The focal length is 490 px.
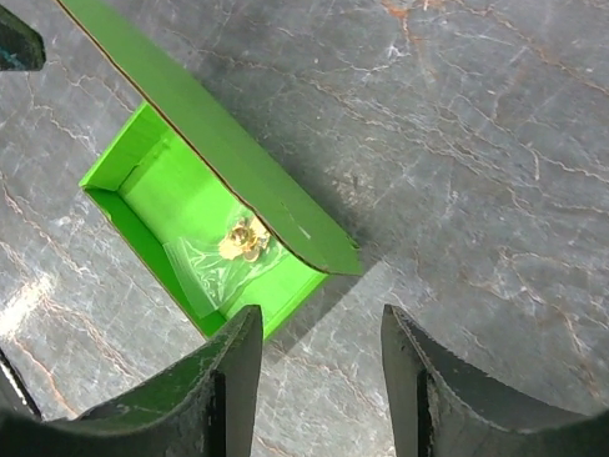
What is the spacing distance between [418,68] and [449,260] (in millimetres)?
92

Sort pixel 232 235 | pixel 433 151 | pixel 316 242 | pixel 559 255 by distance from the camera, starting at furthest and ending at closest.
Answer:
pixel 232 235 → pixel 433 151 → pixel 559 255 → pixel 316 242

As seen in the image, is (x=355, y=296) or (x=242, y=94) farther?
(x=242, y=94)

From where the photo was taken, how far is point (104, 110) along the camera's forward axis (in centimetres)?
29.0

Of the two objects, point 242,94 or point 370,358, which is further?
point 242,94

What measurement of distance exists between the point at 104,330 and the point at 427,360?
229 mm

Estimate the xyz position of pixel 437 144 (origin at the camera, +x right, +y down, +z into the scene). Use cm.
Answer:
(6.2, -3.9, 22.7)

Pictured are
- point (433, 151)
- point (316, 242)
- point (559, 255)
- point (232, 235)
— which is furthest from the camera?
point (232, 235)

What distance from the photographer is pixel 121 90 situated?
28.8 cm

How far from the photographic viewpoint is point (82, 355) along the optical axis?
280 millimetres

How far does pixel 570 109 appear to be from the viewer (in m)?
0.210

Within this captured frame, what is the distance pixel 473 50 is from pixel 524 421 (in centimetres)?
20.2

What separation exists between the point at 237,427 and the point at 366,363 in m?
0.133

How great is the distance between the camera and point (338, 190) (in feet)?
0.789

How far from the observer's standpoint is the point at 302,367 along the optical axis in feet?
0.782

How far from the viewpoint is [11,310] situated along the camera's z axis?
0.982 feet

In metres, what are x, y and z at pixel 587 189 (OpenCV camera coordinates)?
(0.122, -0.017, 0.205)

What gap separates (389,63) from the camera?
0.781 ft

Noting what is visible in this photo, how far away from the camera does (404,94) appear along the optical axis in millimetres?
234

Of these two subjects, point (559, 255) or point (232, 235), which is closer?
point (559, 255)

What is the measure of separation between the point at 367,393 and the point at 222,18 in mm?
209

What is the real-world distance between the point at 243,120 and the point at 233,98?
1.4 cm

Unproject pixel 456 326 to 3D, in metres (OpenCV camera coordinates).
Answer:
(0.069, 0.045, 0.217)
